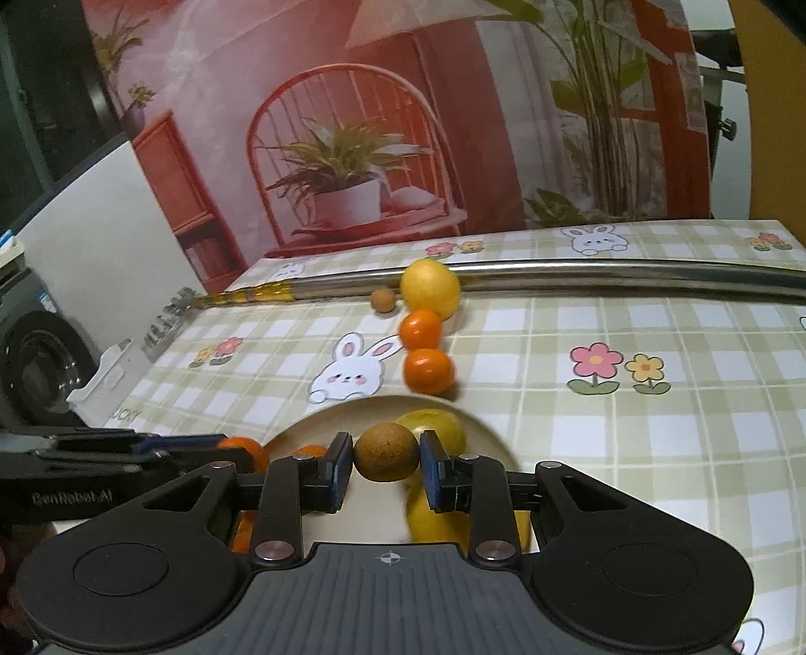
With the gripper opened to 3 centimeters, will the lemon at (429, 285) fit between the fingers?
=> No.
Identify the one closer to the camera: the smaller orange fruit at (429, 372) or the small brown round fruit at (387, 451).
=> small brown round fruit
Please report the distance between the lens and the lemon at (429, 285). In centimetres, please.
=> 34.8
